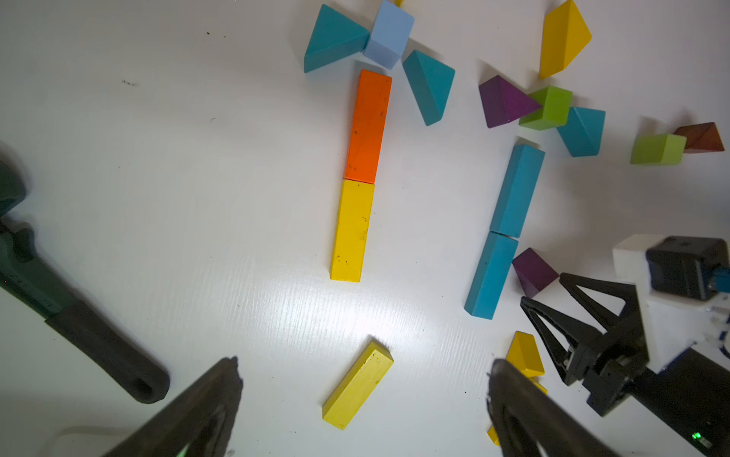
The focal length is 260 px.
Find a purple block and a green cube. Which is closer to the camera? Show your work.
Purple block: pixel (508, 103), depth ≈ 23.8 cm
Green cube: pixel (657, 149), depth ≈ 29.1 cm
Comparison: 23.8 < 29.1
Closer to the camera: purple block
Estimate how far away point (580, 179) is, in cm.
30.3
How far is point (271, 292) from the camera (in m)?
0.248
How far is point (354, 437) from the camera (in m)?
0.294
